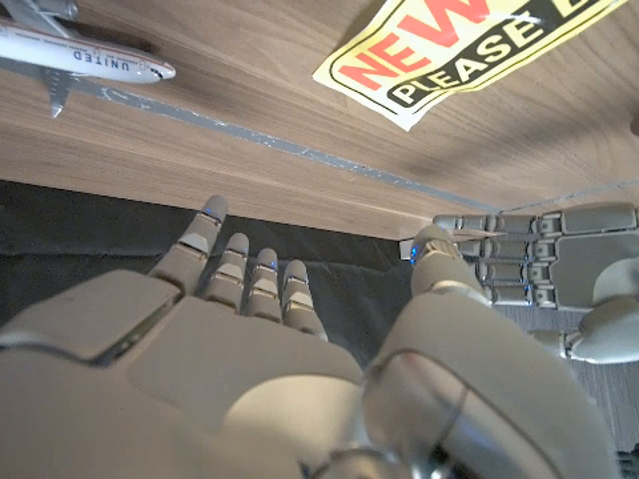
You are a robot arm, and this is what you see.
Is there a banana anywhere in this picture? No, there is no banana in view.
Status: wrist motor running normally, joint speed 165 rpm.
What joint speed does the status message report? The reported joint speed is 165 rpm.
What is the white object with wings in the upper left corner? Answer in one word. Airplane
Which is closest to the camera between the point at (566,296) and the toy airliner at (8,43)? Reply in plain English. The toy airliner at (8,43) is nearer the lens.
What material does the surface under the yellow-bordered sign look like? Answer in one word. Wood
